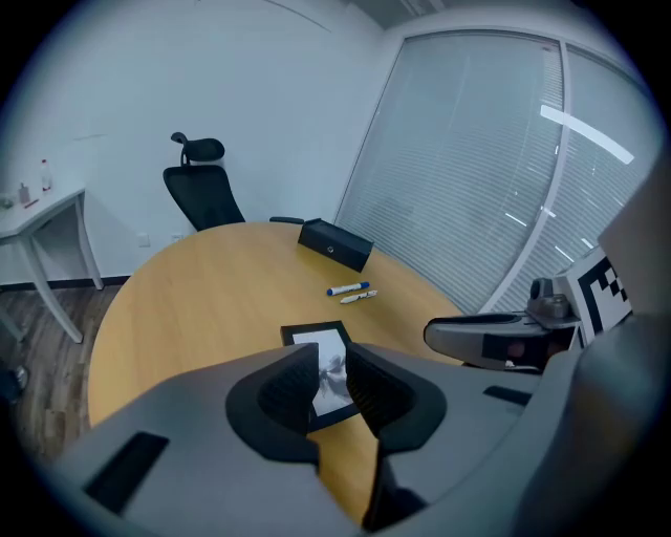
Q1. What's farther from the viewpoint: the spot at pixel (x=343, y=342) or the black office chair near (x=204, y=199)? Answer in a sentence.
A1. Of the spot at pixel (x=343, y=342) and the black office chair near (x=204, y=199), the one with the larger depth is the black office chair near (x=204, y=199).

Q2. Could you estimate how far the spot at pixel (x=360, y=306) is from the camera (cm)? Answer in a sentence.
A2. From the viewpoint of this photo, the spot at pixel (x=360, y=306) is 38.2 cm away.

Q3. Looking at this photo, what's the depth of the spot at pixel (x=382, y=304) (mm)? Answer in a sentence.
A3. The spot at pixel (x=382, y=304) has a depth from the camera of 424 mm.

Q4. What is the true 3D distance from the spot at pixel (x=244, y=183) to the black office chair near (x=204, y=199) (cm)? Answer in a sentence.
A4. Taking depth into account, the spot at pixel (x=244, y=183) and the black office chair near (x=204, y=199) are 39.2 cm apart.

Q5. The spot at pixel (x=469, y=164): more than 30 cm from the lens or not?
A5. yes

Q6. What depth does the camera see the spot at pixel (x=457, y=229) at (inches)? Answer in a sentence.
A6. Measured from the camera, the spot at pixel (x=457, y=229) is 27.0 in away.

